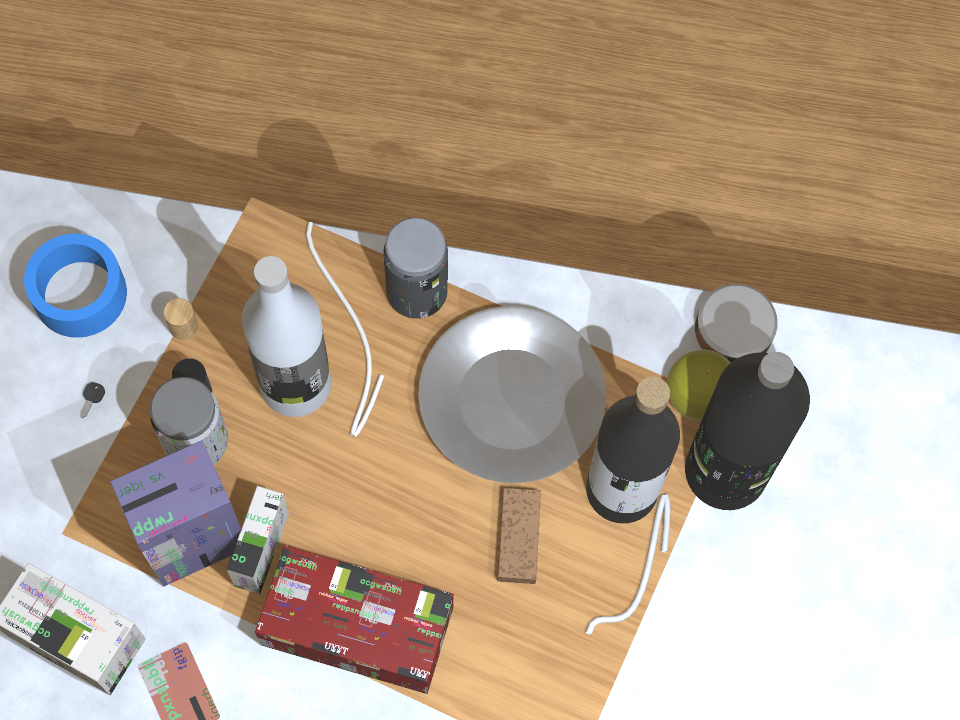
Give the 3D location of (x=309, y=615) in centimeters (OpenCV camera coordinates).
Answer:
(-16.7, 25.1, 178.9)

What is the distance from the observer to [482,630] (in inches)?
72.92

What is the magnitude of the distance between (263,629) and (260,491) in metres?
0.138

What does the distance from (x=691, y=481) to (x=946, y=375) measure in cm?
30.9

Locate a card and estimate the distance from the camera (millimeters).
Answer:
(178, 686), 1826 millimeters

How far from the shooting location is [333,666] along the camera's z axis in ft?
6.018

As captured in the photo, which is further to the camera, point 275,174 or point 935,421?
point 275,174

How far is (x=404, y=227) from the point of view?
1.867 m

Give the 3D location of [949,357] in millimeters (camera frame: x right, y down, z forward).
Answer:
(507, -3, 1967)

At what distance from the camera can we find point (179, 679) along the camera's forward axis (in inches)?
71.98

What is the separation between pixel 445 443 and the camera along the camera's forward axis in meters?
1.901

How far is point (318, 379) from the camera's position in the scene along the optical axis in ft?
6.112

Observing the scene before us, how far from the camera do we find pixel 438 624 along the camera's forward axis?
178.9 centimetres

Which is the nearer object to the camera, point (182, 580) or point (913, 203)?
point (182, 580)

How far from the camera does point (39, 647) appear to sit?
1.760m

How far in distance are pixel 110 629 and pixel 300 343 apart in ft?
1.096

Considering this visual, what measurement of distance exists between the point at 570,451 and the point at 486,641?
21.6cm
